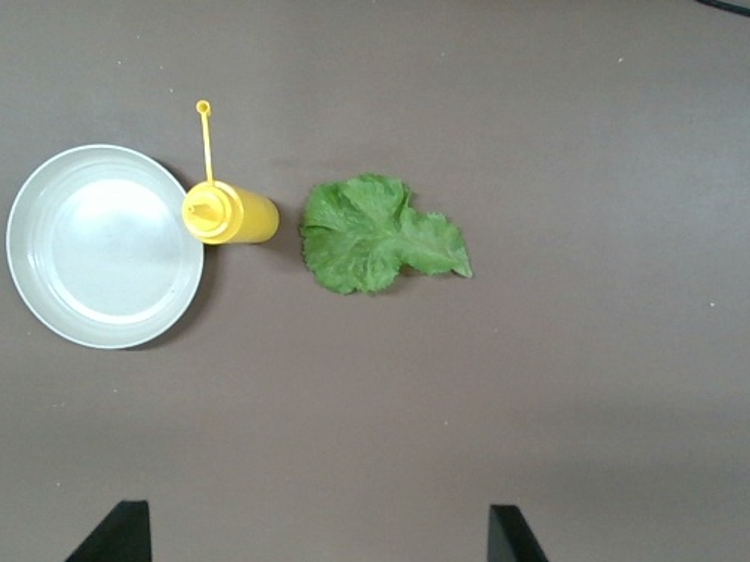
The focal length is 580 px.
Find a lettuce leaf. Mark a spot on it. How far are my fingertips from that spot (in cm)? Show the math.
Where the fingertips would meet: at (324, 518), depth ≈ 16.4 cm
Lettuce leaf: at (363, 230), depth ≈ 56.0 cm
Forward = object depth - fingertip depth = 56.0 - 16.4 = 39.6 cm
Right of the fingertips ≈ 1.2 cm
Down from the fingertips ≈ -13.4 cm
Distance = sqrt(forward^2 + right^2 + down^2) = sqrt(39.6^2 + 1.2^2 + (-13.4)^2) = 41.8 cm
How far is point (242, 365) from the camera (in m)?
0.592
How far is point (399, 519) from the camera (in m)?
0.598
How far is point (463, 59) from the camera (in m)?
0.550
